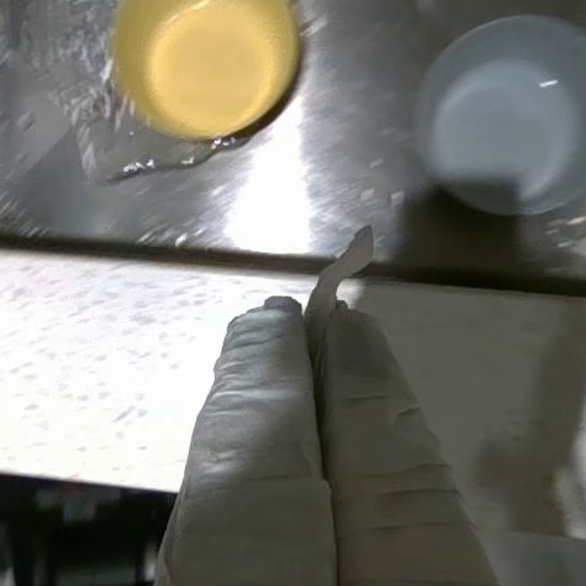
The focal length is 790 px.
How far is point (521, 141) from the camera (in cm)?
49.4
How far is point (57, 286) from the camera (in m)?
0.346
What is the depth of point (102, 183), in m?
0.534
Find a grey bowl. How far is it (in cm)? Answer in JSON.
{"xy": [522, 90], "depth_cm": 48.8}
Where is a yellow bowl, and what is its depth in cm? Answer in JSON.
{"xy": [206, 47], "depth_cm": 51.6}
